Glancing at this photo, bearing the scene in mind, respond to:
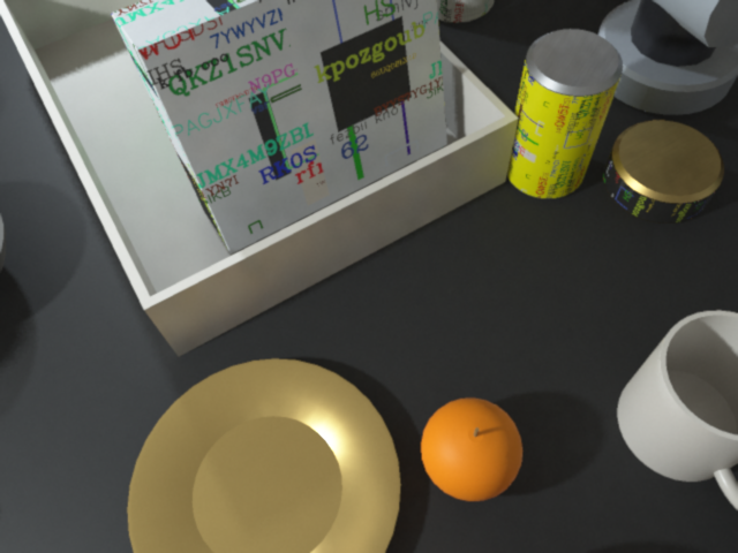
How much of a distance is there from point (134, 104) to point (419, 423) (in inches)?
15.87

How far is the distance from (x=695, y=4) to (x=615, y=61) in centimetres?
10.2

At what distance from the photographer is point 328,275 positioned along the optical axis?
0.515 metres

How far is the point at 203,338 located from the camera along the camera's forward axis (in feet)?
1.593

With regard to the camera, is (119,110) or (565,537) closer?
(565,537)

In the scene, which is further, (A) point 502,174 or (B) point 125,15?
(A) point 502,174

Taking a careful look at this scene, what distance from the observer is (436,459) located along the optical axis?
1.289ft

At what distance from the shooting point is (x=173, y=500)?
0.425 meters

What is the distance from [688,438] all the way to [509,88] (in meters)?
0.362

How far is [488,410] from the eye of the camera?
15.76 inches

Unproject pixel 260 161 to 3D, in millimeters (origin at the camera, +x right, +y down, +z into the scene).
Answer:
(-78, -82, 468)

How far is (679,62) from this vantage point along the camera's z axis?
0.563m

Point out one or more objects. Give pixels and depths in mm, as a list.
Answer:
- can (562,111): 456 mm
- plate (266,467): 438 mm
- box (288,99): 448 mm

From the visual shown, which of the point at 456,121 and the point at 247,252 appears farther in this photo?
the point at 456,121

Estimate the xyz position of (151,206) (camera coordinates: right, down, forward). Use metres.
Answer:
(-0.184, -0.059, 0.555)

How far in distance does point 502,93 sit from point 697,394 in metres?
0.313

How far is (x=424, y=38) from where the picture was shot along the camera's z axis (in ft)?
1.554

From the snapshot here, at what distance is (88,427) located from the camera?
1.515 feet
